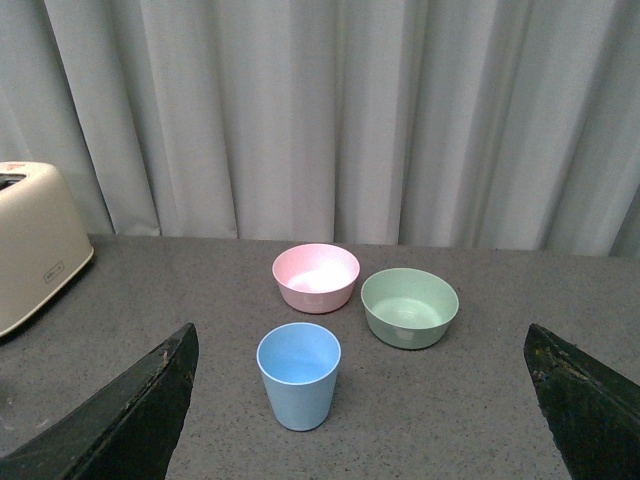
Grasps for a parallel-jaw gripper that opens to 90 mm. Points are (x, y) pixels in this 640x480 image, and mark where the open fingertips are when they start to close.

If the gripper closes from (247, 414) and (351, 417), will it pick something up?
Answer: No

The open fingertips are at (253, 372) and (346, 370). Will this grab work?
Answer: Yes

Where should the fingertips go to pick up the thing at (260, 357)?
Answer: [[252, 372], [346, 367]]

